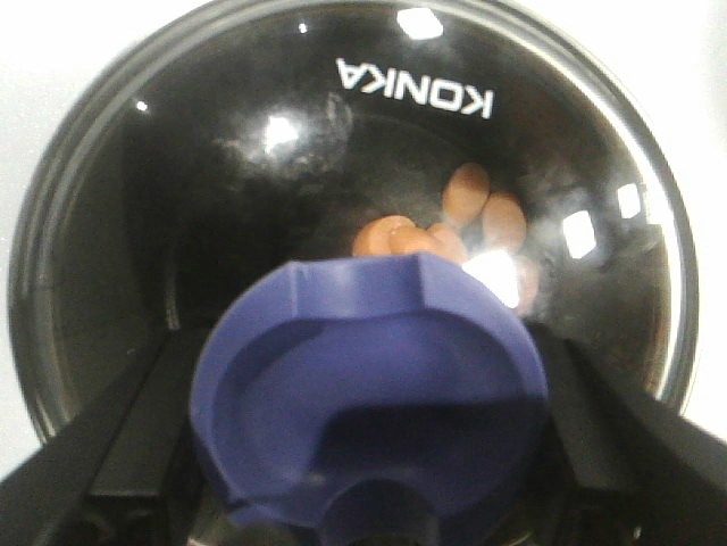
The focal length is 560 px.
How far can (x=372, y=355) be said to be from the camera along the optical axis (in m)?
0.080

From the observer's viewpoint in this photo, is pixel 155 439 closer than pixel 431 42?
Yes

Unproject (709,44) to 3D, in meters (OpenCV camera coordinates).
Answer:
(0.148, -0.087, 0.241)

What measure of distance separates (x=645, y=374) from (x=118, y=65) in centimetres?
15.8

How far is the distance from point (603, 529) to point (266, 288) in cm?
5.8

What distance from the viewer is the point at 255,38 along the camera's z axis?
5.73 inches

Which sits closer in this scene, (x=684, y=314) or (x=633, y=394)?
(x=633, y=394)

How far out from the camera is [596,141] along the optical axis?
0.486 feet

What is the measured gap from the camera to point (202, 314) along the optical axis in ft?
0.806

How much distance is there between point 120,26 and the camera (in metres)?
0.233

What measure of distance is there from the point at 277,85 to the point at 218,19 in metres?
0.027

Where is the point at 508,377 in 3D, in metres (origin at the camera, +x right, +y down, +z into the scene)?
(0.021, 0.019, 0.080)

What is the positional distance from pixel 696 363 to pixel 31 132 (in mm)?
256

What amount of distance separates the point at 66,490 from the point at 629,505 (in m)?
0.074

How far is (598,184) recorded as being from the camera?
0.156m

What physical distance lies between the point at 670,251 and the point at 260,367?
0.375 ft

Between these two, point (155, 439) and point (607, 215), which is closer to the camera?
point (155, 439)

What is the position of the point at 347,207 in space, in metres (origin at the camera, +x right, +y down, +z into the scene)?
(-0.008, -0.017, 0.240)

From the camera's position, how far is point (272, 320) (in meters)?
0.075

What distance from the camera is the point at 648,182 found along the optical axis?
14.3 cm

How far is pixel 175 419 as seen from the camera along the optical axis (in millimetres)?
84
